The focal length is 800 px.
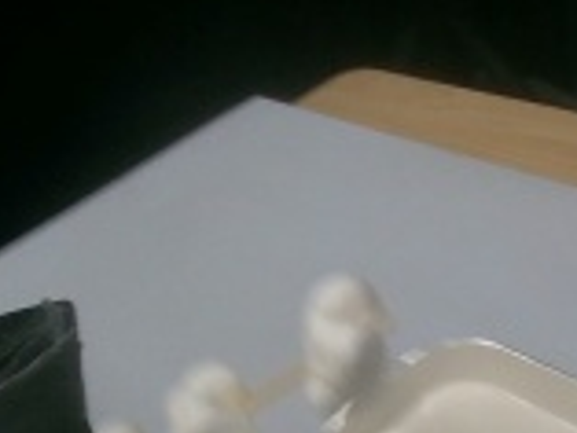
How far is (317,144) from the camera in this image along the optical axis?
1.735ft

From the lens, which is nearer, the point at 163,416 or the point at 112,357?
the point at 163,416

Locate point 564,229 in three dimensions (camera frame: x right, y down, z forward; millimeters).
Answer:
(136, 6, 382)

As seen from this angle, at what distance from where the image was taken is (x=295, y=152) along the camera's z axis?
0.53 m

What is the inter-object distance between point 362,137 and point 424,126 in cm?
5.6

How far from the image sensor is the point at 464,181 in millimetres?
443

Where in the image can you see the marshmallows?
[207,420]

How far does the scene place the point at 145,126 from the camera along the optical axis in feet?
2.68

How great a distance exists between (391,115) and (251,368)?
271 millimetres

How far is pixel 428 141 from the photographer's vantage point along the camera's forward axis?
0.53 meters

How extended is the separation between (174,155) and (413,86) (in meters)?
0.18

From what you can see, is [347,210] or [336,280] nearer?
[336,280]

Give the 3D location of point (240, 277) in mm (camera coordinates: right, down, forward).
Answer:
(-24, 33, 431)

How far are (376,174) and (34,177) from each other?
0.37 metres

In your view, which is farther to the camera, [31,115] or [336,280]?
[31,115]

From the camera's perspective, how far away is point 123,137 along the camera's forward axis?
80.0 cm

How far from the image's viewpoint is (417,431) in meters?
0.30

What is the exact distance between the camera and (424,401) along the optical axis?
0.31 meters
